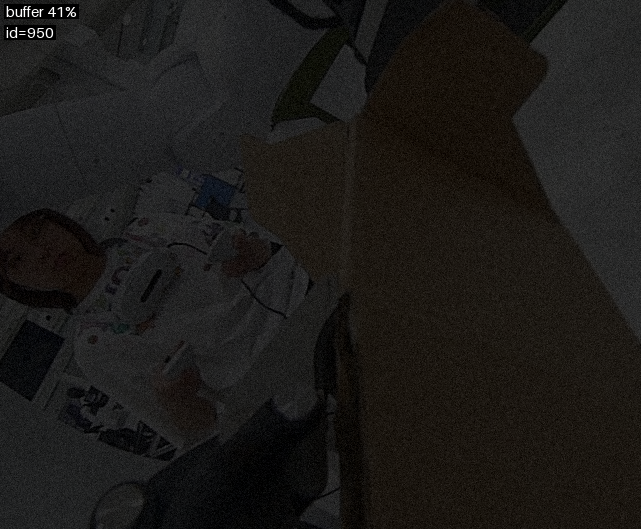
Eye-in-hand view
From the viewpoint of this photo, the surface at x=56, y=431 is 42 cm away.
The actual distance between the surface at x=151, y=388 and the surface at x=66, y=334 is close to 407 cm.
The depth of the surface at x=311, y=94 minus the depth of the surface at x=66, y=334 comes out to -347 cm.
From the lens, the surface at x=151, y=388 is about 87 cm away.
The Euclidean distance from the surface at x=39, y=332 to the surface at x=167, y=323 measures 409 cm.
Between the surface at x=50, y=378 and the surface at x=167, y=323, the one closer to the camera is the surface at x=167, y=323.
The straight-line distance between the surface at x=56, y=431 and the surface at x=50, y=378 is 457 cm.
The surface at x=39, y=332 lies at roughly 431 cm from the camera.
